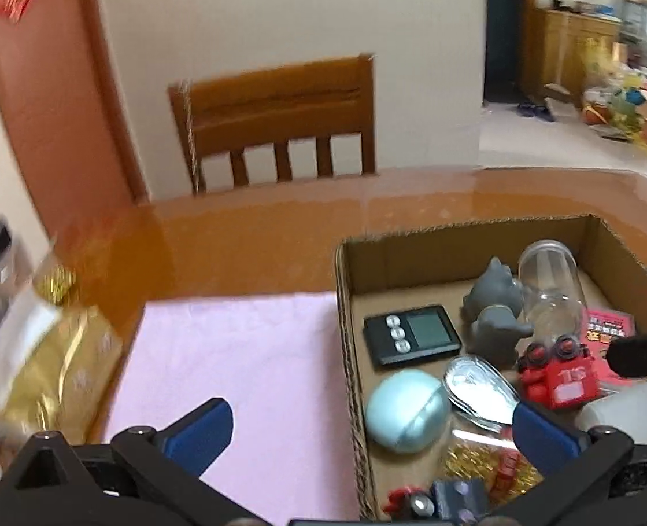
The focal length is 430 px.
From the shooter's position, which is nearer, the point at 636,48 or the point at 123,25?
the point at 123,25

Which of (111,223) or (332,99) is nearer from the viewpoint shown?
(111,223)

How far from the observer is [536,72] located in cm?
320.1

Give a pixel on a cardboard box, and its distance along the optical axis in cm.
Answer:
[632,264], 29.8 cm

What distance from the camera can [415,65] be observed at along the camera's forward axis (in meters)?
1.857

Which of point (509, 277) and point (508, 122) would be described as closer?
point (509, 277)

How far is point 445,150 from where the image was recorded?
2135mm

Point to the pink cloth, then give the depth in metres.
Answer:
[239, 368], 0.351 metres

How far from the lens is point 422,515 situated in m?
0.179

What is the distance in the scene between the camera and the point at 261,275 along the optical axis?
451 mm

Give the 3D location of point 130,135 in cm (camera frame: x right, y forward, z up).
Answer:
(-102.2, 204.1, 67.7)

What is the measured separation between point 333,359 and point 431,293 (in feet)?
0.358

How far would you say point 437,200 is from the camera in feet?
1.761

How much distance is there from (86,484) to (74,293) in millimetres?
488

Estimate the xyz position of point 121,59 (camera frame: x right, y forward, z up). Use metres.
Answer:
(-1.022, 1.805, 1.015)

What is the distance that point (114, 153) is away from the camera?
1.978 meters

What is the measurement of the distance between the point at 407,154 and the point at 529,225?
1.888 meters

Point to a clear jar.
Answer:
(551,282)

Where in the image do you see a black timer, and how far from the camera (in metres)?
[412, 341], 0.324 metres

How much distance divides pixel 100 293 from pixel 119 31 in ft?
6.110

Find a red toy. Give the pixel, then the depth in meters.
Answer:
(557, 380), 0.241 meters

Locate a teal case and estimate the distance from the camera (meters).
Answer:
(406,418), 0.252 meters

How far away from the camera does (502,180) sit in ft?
1.863
